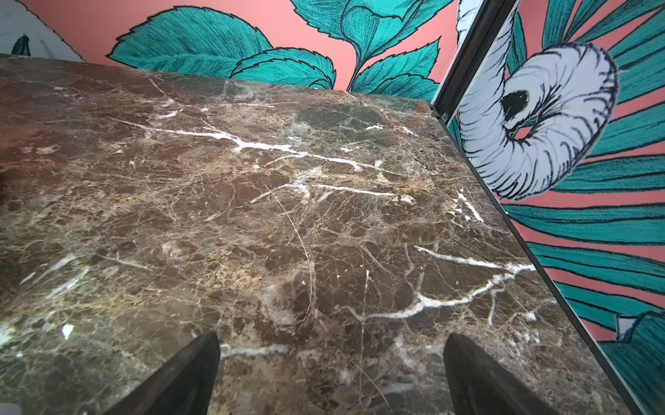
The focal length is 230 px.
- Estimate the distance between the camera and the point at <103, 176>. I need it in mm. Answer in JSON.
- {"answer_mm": 207}
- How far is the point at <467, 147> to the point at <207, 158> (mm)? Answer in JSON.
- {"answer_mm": 405}
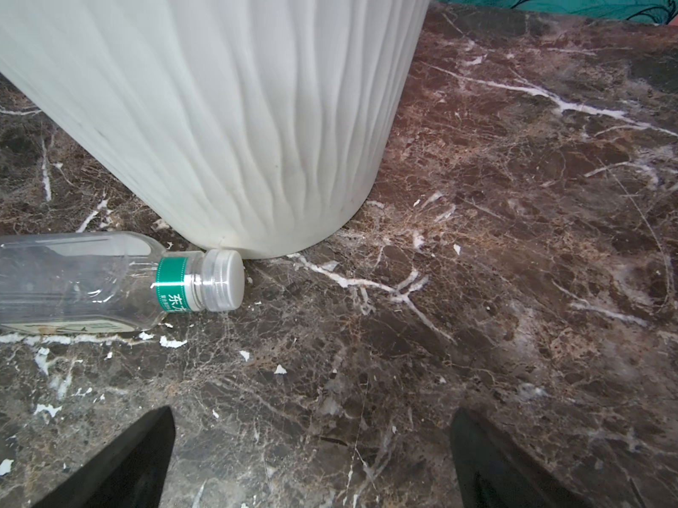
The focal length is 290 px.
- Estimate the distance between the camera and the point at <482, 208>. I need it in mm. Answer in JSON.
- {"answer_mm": 257}
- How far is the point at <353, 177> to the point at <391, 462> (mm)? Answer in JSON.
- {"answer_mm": 170}
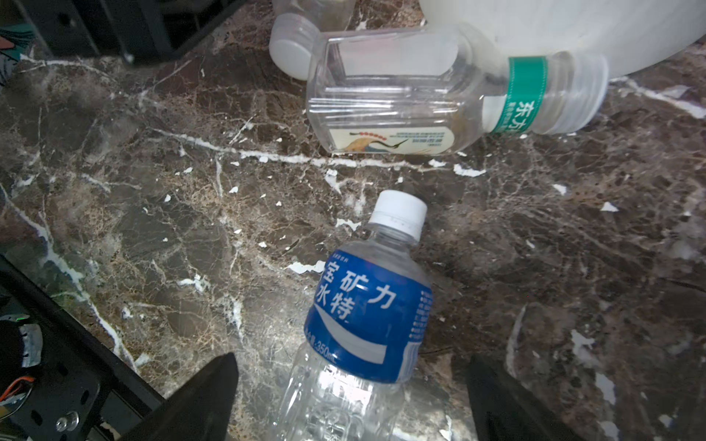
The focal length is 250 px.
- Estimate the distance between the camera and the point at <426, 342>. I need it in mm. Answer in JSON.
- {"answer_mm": 164}
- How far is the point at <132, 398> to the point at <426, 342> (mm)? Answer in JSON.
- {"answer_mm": 241}
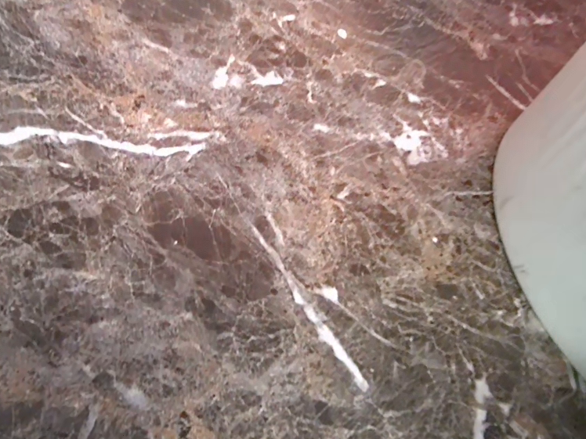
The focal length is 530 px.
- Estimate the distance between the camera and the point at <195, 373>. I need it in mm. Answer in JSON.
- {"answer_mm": 218}
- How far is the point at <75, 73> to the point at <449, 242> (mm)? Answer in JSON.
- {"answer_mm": 216}
